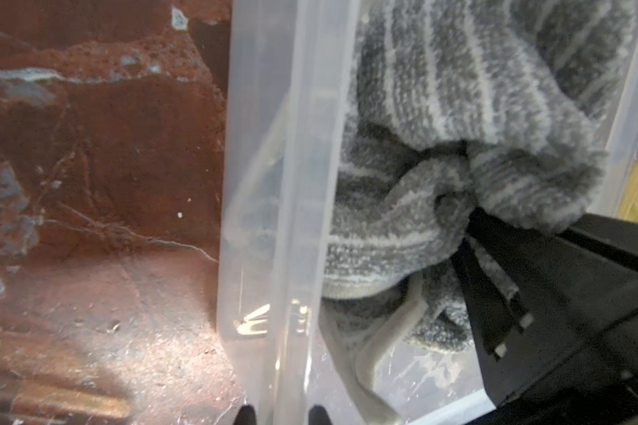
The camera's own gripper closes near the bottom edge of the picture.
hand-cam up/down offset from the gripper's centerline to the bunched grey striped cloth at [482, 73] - Up: 8.5cm
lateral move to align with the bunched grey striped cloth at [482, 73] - Right: 5.1cm
